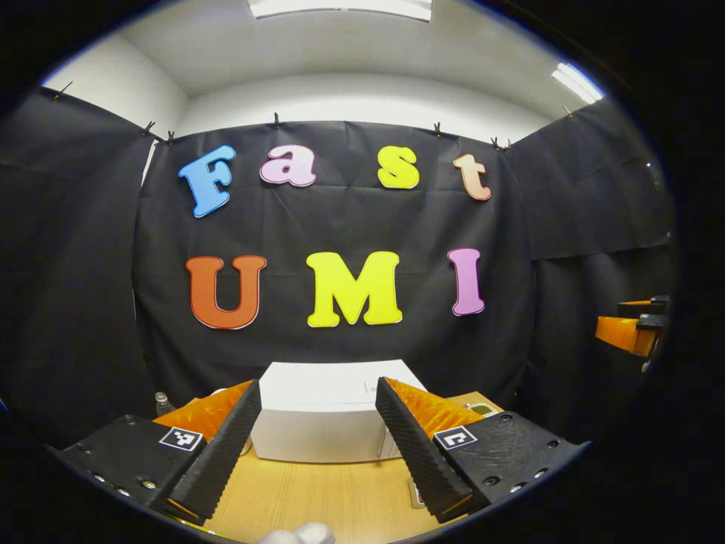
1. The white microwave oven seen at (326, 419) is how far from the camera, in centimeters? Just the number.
37
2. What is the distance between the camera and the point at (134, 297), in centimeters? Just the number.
57
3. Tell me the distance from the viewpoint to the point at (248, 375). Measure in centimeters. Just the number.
69
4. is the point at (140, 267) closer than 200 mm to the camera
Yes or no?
No.
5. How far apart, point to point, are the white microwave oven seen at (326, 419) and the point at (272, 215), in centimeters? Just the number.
73
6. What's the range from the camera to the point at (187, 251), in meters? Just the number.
0.69
